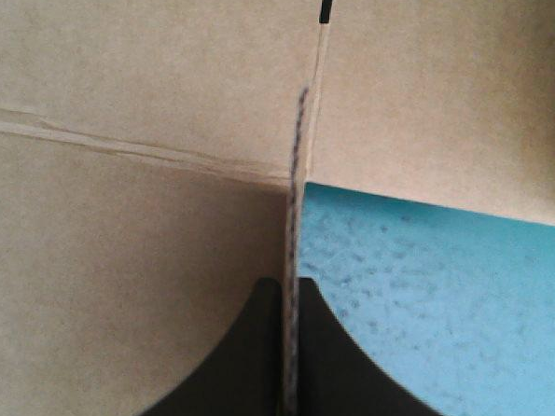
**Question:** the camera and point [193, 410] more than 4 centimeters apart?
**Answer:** yes

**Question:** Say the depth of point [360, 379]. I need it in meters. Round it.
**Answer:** approx. 0.08 meters

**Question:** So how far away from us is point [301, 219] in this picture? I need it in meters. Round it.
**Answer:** approx. 0.20 meters

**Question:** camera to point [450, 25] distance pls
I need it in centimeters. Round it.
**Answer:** approx. 22 centimeters

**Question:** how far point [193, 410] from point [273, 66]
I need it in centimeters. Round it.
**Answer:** approx. 16 centimeters

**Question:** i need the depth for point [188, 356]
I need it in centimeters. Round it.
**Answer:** approx. 19 centimeters

